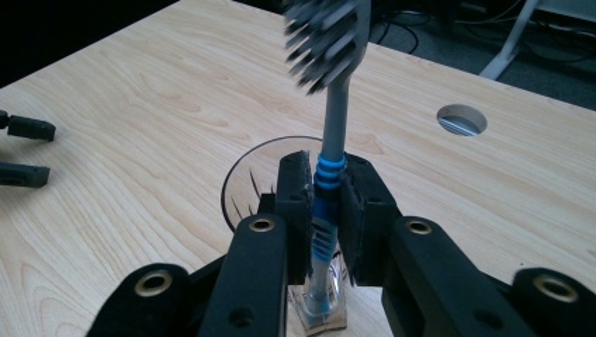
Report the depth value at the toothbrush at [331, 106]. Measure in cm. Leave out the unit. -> 8.3
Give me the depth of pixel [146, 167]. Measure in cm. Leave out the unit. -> 32.1
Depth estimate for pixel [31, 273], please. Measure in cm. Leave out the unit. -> 25.7
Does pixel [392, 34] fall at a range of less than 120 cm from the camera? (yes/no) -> no
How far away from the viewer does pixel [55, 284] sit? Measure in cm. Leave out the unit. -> 24.8
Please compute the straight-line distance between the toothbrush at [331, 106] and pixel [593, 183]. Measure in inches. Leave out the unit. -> 12.2
